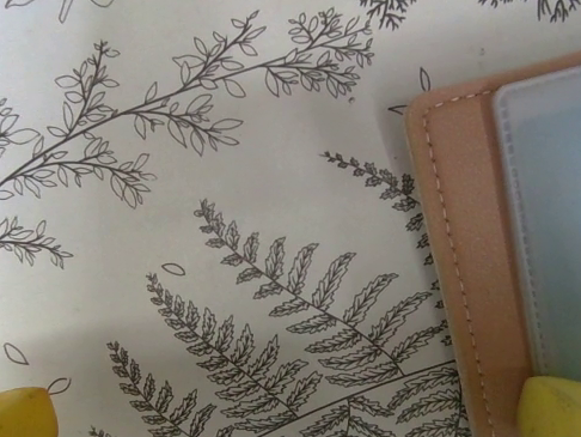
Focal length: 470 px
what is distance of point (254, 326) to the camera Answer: 10.0 centimetres
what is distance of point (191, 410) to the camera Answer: 10.2 centimetres
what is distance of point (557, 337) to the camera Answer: 9.3 centimetres
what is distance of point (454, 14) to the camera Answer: 9.6 centimetres
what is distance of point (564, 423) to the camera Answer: 8.0 centimetres
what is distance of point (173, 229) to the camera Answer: 10.0 centimetres
